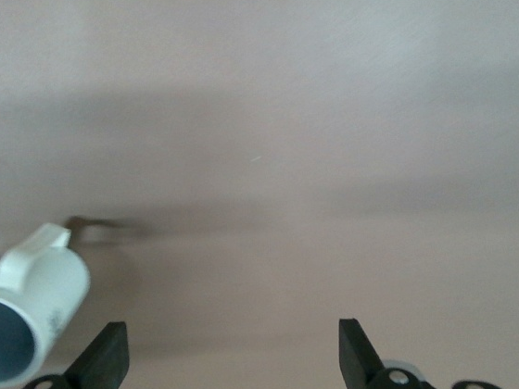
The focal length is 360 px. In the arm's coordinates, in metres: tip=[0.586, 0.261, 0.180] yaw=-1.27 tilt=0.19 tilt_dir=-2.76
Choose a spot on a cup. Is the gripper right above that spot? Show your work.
Cup: at (20, 304)
Where the gripper would land: (242, 197)
Offset right in the picture ~ -0.154 m
Offset up in the picture ~ -0.040 m
Picture right, in the arm's axes = (cos(yaw), sin(yaw)) = (cos(-1.27), sin(-1.27)) = (0.296, -0.955)
Picture up, in the arm's axes = (-sin(yaw), cos(yaw)) = (0.955, 0.296)
Move = offset right * picture right + offset up * picture up = -0.154 * (0.296, -0.955) + (-0.040) * (0.955, 0.296) = (-0.084, 0.135) m
Goal = tip + move = (0.586, 0.261) + (-0.084, 0.135) = (0.502, 0.396) m
Distance to move = sqrt((-0.084)**2 + 0.135**2) = 0.159 m
Lined up (within 0.02 m)? 0.159 >= 0.02, so no
